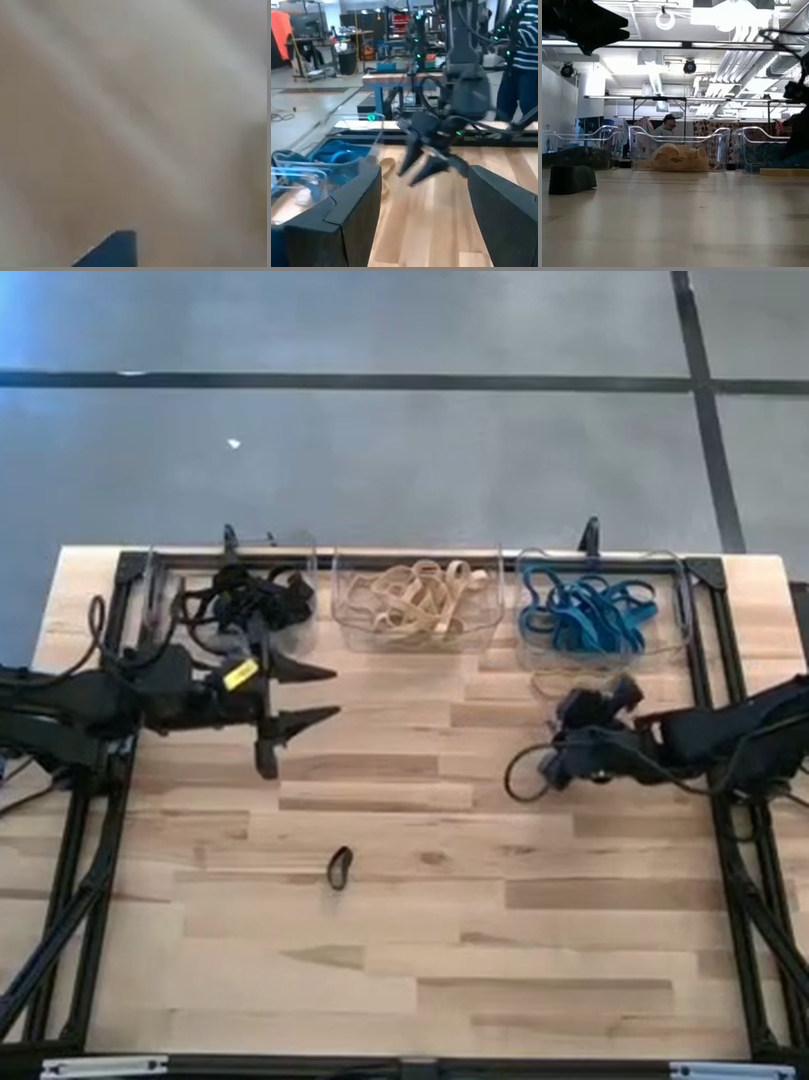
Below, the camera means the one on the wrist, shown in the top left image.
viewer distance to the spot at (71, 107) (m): 0.17
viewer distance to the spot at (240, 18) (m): 0.20
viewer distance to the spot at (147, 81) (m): 0.18
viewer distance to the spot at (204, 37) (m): 0.19
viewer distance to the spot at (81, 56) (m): 0.18
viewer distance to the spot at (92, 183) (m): 0.16
